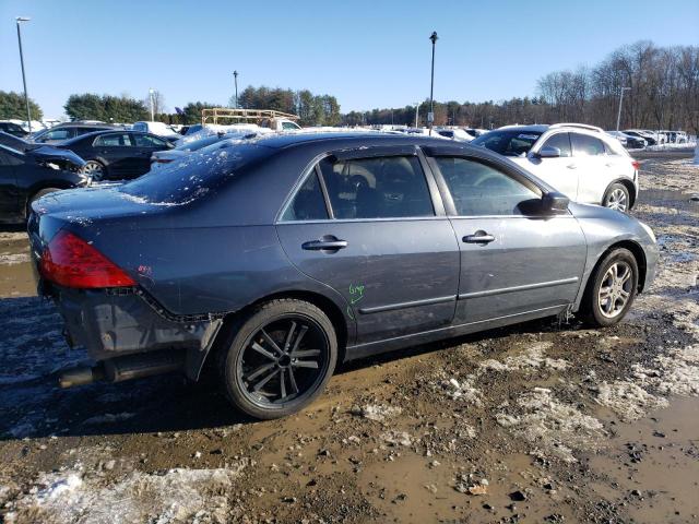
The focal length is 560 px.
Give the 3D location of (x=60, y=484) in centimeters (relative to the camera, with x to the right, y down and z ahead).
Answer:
(-136, 104, 264)

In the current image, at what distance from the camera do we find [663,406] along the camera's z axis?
3.56m

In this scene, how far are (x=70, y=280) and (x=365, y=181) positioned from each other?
1.78m

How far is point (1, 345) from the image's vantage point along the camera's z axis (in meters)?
4.23

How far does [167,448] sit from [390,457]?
1.19 metres

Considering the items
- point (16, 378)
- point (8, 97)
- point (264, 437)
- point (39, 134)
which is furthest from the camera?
point (8, 97)

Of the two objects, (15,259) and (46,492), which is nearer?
(46,492)

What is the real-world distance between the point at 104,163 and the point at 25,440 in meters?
11.8

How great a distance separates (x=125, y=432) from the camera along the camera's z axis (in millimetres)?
3135

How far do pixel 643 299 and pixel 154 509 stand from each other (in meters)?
5.07

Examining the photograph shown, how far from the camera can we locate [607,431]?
3.25 m

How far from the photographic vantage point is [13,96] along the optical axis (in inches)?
2694

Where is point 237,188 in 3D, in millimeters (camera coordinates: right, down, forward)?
(-624, -411, 3129)

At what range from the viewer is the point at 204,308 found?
2922mm

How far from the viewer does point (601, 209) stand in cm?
475

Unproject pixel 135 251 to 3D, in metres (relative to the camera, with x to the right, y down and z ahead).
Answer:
(-1.06, -0.05, 2.79)

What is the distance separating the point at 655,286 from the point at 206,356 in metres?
5.15

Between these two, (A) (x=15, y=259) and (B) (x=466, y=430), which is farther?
(A) (x=15, y=259)

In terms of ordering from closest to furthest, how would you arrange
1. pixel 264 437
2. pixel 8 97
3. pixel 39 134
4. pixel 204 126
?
pixel 264 437 → pixel 39 134 → pixel 204 126 → pixel 8 97

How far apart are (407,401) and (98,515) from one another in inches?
72.8

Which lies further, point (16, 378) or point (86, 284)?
point (16, 378)

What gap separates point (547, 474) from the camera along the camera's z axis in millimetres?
2848

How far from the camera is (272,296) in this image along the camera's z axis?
10.3 feet
